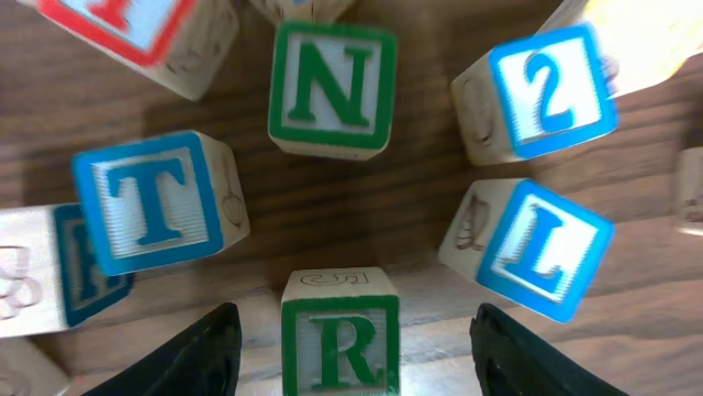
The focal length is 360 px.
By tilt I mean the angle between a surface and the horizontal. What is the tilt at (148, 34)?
1°
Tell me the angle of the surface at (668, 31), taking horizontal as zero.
4°
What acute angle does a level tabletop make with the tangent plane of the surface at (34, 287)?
2°
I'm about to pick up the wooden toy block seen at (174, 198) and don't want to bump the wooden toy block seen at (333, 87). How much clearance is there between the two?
1.5 centimetres
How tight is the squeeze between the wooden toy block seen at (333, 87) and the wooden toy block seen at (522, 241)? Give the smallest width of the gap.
3.4 centimetres
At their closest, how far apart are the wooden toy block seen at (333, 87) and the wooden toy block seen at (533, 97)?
2.3 centimetres
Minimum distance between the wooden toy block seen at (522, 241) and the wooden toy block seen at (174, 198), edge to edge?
6.1 centimetres
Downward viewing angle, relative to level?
85°
